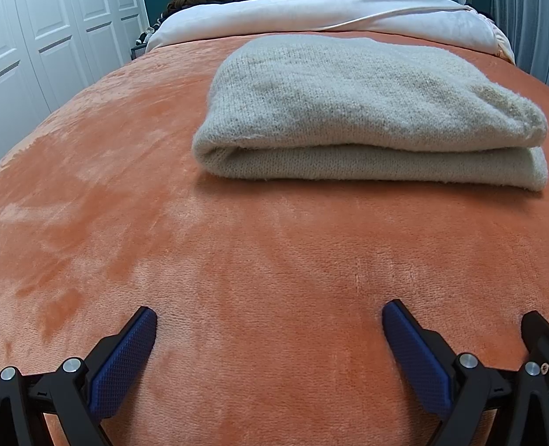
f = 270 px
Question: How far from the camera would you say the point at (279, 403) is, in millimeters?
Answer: 80 mm

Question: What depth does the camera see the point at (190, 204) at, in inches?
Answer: 6.1 in

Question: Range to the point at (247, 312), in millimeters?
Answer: 106 mm

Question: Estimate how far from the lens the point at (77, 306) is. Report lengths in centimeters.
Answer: 10.6 cm

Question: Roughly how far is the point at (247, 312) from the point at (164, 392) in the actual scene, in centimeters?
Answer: 4.8 cm

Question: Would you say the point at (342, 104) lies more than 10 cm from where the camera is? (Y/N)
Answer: Y

